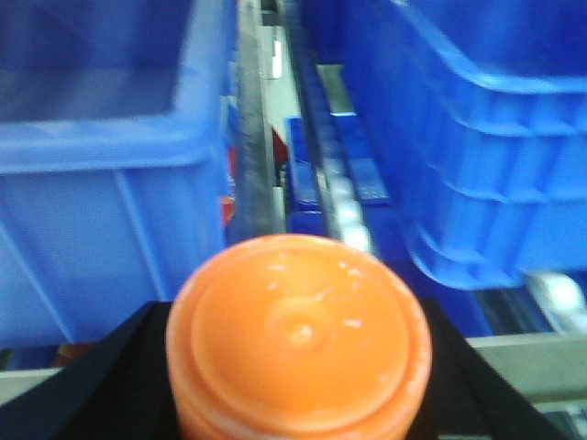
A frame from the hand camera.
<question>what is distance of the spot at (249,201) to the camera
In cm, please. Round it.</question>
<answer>37 cm</answer>
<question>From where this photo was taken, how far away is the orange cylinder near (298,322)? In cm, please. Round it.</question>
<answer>8 cm</answer>
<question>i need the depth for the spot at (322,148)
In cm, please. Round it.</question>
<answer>49 cm</answer>
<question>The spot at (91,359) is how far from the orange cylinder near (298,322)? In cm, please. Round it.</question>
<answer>4 cm</answer>
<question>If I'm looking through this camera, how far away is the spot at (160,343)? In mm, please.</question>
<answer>93 mm</answer>
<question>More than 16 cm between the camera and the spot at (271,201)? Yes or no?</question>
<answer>yes</answer>
